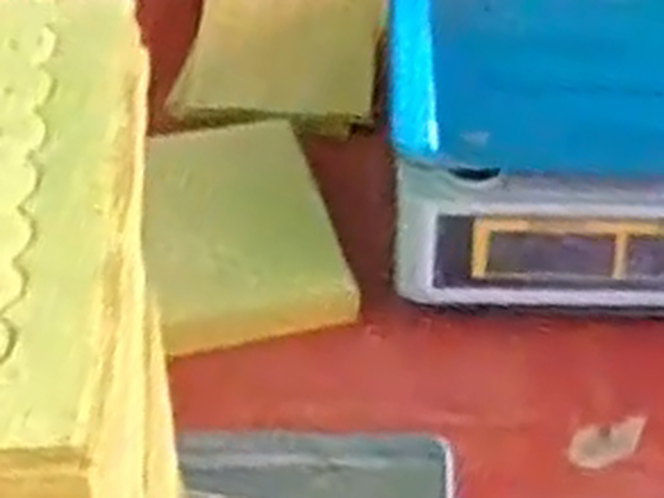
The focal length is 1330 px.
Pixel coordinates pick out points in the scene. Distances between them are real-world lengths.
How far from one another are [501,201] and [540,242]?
30 millimetres

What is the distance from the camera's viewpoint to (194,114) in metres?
0.848

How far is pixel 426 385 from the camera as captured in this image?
67.9 cm

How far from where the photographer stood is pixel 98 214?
1.043 feet

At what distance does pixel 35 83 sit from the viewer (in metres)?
0.358

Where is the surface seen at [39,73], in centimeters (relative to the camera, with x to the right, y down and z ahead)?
(-7.5, -4.5, 36.1)

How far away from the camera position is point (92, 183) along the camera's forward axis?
12.80 inches

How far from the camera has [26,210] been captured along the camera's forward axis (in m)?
0.323

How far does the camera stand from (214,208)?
2.370 feet

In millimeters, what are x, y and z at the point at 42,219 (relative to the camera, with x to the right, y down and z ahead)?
(-67, -6, 321)

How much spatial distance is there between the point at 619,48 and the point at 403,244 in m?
0.188

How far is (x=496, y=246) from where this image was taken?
0.685 meters

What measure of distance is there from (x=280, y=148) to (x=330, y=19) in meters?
0.195

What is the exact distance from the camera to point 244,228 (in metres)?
0.718

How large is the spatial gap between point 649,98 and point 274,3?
29.1 centimetres

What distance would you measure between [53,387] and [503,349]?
44.5 cm

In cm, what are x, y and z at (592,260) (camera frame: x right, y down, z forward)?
(13.5, 0.6, 68.0)
